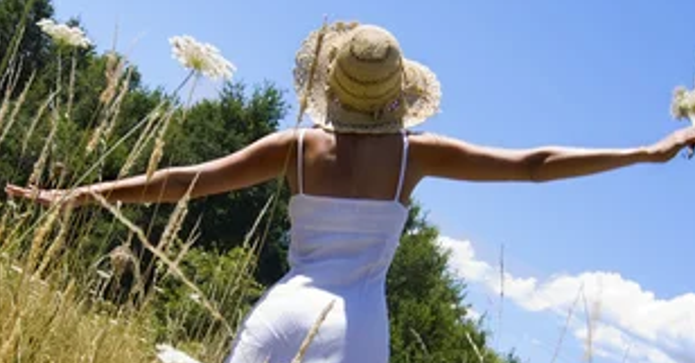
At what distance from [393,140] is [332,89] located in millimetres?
288

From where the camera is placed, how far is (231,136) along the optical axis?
27124 mm

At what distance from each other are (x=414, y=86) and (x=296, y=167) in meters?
0.57

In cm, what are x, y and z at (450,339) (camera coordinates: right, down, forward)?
(111, 171, 1141)

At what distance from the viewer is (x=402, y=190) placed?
10.6 feet

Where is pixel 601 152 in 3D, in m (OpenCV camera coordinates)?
(0.78, -0.09, 3.27)

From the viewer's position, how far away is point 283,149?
331 centimetres

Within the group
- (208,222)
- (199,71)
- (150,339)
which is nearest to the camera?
(199,71)

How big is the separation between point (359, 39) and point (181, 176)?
71 cm

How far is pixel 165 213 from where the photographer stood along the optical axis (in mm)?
18194

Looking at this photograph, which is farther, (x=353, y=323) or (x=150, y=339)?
(x=150, y=339)

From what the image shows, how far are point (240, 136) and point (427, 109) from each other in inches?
932

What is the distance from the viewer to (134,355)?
3881mm

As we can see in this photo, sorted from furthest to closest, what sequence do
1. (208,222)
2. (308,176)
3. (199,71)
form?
(208,222) > (308,176) > (199,71)

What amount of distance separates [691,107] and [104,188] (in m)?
1.64

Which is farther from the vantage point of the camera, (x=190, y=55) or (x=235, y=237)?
(x=235, y=237)

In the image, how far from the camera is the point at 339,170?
126 inches

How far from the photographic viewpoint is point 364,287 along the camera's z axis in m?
2.93

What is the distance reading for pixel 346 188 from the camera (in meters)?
3.16

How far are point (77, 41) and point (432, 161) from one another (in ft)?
3.74

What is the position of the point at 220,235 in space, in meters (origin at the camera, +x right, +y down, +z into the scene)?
(-3.05, 1.30, 24.95)

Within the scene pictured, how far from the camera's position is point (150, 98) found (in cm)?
2440

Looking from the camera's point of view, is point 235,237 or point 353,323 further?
point 235,237
